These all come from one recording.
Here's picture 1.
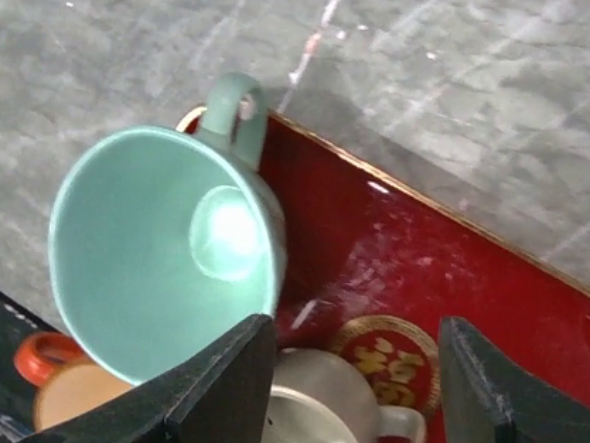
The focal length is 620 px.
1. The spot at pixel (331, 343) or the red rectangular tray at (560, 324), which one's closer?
the red rectangular tray at (560, 324)
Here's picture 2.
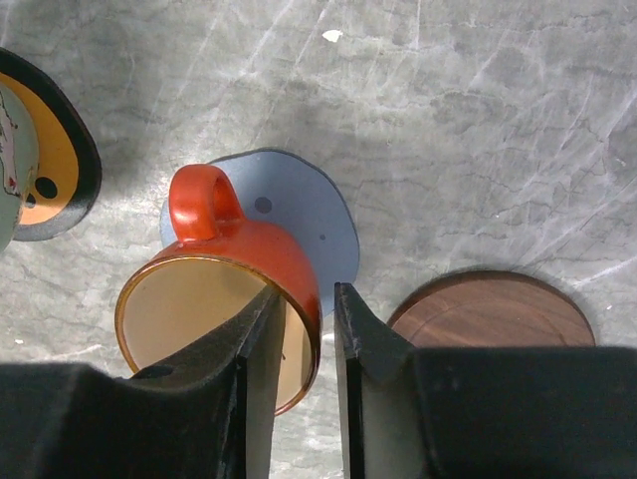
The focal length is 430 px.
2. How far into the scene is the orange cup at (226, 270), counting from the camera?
13 cm
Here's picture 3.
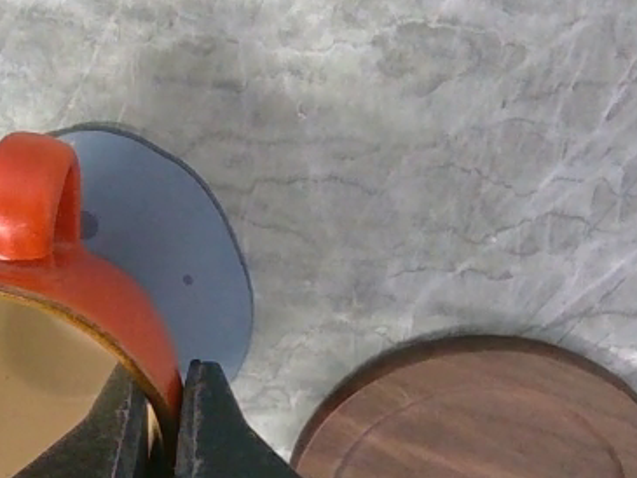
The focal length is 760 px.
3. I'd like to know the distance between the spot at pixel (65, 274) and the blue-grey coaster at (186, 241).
5 cm
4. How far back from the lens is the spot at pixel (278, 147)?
16 cm
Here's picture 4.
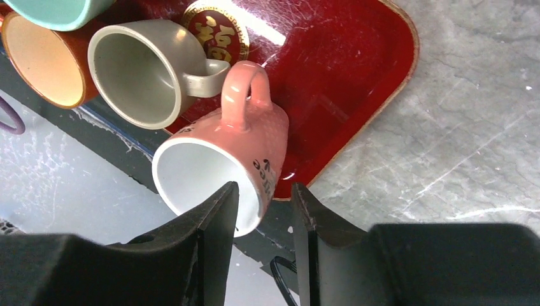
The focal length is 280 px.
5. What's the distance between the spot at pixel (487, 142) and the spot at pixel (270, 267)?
24 cm
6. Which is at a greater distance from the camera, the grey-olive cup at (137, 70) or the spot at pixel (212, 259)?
the grey-olive cup at (137, 70)
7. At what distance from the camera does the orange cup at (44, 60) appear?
19 cm
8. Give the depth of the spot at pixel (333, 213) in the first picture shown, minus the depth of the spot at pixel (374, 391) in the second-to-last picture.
8 cm
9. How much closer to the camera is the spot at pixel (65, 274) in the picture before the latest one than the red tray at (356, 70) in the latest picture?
6 cm
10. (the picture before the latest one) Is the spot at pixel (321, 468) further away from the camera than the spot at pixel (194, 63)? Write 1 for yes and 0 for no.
1
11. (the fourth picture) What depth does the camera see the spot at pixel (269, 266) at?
33 cm
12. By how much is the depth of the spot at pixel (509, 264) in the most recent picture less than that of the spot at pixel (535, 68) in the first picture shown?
19 cm
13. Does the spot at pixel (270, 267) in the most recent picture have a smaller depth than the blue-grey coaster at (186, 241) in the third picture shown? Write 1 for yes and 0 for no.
0
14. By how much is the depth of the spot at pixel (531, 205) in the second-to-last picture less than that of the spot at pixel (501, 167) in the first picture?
7 cm
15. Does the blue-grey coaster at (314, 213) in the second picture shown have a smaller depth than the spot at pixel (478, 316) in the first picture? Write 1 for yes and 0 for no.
1
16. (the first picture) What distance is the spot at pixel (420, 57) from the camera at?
23 cm
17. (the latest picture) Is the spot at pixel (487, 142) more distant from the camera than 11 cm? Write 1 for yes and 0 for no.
1
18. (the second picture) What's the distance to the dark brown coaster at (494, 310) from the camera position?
17 cm
